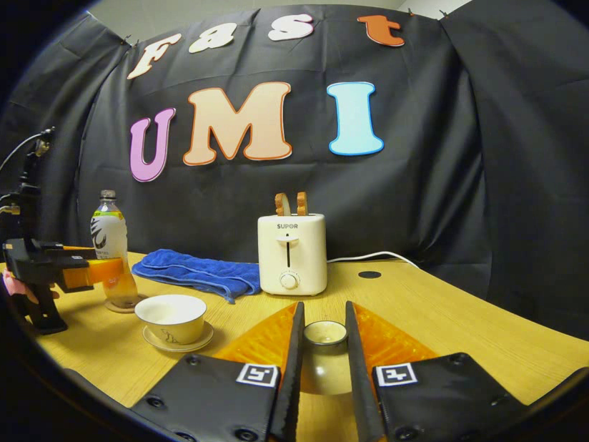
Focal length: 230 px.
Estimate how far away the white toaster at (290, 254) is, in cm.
46.0
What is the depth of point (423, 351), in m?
0.07
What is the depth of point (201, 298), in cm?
37.6
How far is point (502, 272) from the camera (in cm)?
55.0
